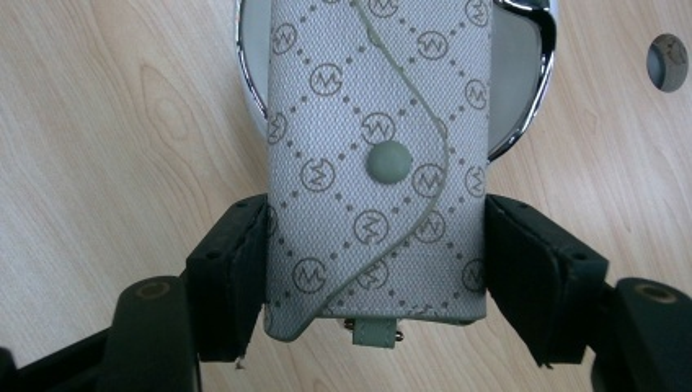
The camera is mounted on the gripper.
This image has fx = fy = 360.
### Which one is deeper in the image, the spot at x=425, y=252 or the spot at x=193, y=100?
a. the spot at x=425, y=252 b. the spot at x=193, y=100
b. the spot at x=193, y=100

### Is the grey patterned key case seen at x=376, y=147 in front of the spot at x=487, y=319, as seen from the camera?
a. Yes b. No
a. Yes

### Say whether the spot at x=154, y=18 is located less than 50 cm from the camera that shot this.
a. Yes b. No
a. Yes

### Compare the depth of the spot at x=642, y=178 and the spot at x=294, y=185. Which is farther?
a. the spot at x=294, y=185 b. the spot at x=642, y=178
b. the spot at x=642, y=178

### What distance separates the spot at x=294, y=185 from the grey patterned key case seen at x=376, y=147? Use cm.
2.1 cm.

### If I'm looking through this camera, how far away is the spot at x=465, y=224?
a. 16.6 cm b. 32.6 cm c. 8.5 cm
c. 8.5 cm

### How distant is the spot at x=425, y=252 from the spot at x=154, y=18?
a. 43.2 cm b. 20.1 cm c. 29.5 cm
b. 20.1 cm

